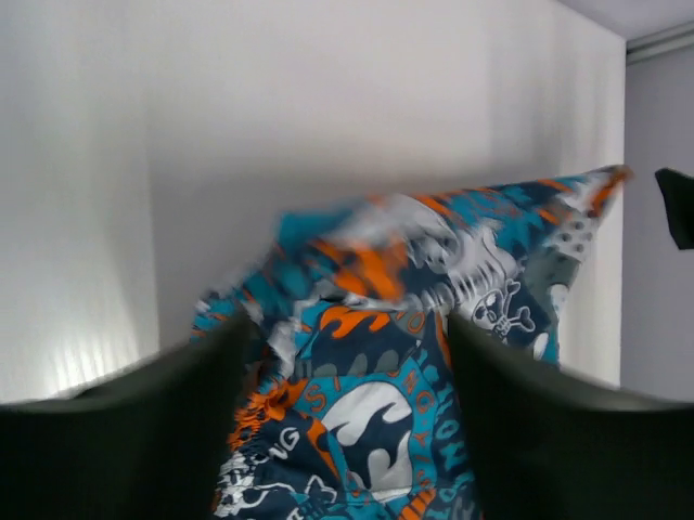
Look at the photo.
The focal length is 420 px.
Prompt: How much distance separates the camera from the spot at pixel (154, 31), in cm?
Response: ~23.9 centimeters.

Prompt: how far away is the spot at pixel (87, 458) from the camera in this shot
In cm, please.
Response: ~5.6 centimeters.

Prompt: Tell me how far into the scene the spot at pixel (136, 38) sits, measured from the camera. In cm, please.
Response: ~23.4 centimeters.

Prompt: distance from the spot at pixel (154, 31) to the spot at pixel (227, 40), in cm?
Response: ~4.3 centimeters.

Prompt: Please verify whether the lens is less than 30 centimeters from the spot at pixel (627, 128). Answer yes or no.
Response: No.

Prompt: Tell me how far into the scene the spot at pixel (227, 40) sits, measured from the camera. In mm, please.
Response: ~264 millimeters.

